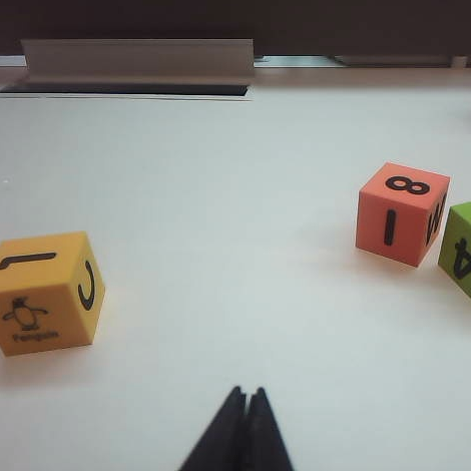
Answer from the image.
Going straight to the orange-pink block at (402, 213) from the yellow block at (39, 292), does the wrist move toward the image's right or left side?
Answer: right
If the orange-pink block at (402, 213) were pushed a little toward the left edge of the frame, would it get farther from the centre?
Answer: no
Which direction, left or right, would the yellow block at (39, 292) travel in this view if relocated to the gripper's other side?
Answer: right
